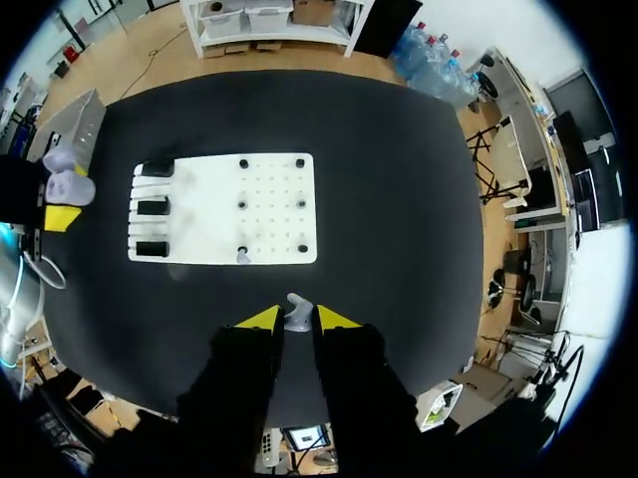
Input: Estimate the distance from the camera to the white board at column 280, row 179. (in centimetres) No need to be exact.
Output: 29
Input: Give me the direct distance from the point at column 140, row 230 to the white board at column 280, row 179. (in centimetres) No need to be exact.
Output: 23
Input: Compute the norm of the vector from the point at column 441, row 334 to the point at column 201, row 188. (in centimetres) No need to be exact.
Output: 49
Input: How much extra distance from the camera does the point at column 441, row 334 have compared with the point at column 189, row 276, in centimetres? No need to be exact.
Output: 5
Input: Need depth of the point at column 201, row 188 from the camera. (in centimetres) No need to be exact.
Output: 27
Input: Please verify whether the lens is less than 65 cm from the point at column 302, row 354. Reply YES or NO.
Output: YES
Input: In this photo, does the point at column 140, row 230 lie less than 10 cm from the point the shot was taken from? Reply YES or NO.
Output: NO
Input: How far are the point at column 189, row 276 and the point at column 146, row 232 from each other, in centimetres? No need to be exact.
Output: 10
